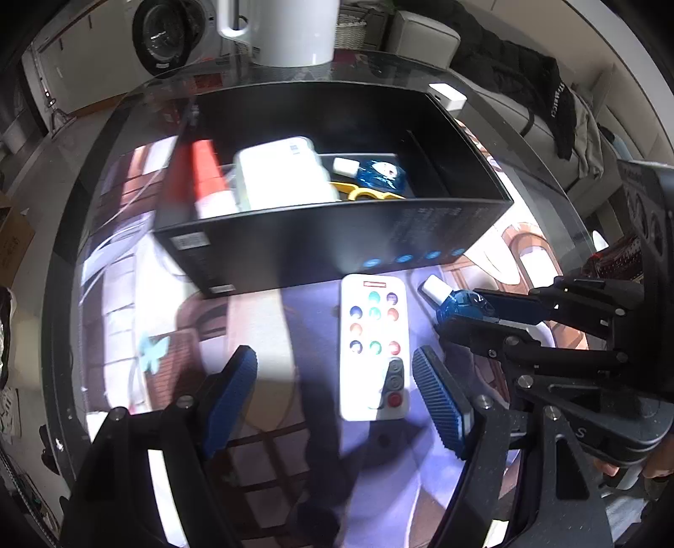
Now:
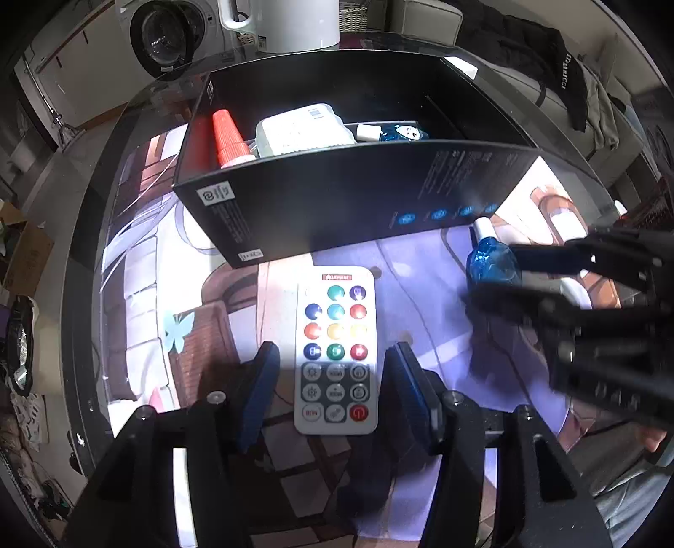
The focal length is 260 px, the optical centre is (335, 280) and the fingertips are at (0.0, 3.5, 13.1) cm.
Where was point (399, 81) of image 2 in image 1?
[383, 116]
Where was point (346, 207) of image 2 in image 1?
[314, 253]
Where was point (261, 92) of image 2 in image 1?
[245, 119]
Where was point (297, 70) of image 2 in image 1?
[282, 99]
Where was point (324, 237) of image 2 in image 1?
[292, 275]
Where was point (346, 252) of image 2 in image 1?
[314, 290]
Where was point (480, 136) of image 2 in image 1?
[455, 183]
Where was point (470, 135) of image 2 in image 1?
[445, 179]
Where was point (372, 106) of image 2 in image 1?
[353, 138]
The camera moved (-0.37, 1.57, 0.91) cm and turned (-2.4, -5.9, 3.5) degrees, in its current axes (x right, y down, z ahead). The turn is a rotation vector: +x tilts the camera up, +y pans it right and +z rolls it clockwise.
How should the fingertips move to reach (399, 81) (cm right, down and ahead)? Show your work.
In image 1: (383, 116)
Lens distortion: too large to triangulate
Depth: about 15.8 cm
Right of the camera: about 5.2 cm
Down from the camera: about -15.9 cm
From the fingertips = (right, down, depth) - fingertips = (5.2, -15.9, 15.8) - (0.0, 3.5, 13.1) = (5.2, -19.4, 2.7) cm
Is that point where the fingertips would close? no
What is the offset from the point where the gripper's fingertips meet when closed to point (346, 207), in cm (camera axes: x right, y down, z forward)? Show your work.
In image 1: (314, 253)
Lens distortion: small
With the camera's turn undone = (314, 253) rotated by (2.4, 5.9, -3.5) degrees = (339, 243)
Parallax in y = 243 - 207 = 36 px
Pixels from centre = 243 - 280 = -37 px
Depth = (focal length * move down - pixels from centre * move ahead) / parallax = (260 * 1.57 - (-37) * 0.91) / 36 = (408.2 - (-33.67)) / 36 = 441.87 / 36 = 12.3 cm
Right of the camera = (x - centre x) * depth / focal length = (346 - 335) * 12.3 / 260 = 0.5 cm
Down from the camera = (y - centre y) * depth / focal length = (207 - 280) * 12.3 / 260 = -3.5 cm
From the fingertips = (right, down, depth) - fingertips = (0.5, -3.5, 12.3) - (0.0, 3.5, 13.1) = (0.5, -7.0, -0.8) cm
Is that point where the fingertips would close? no
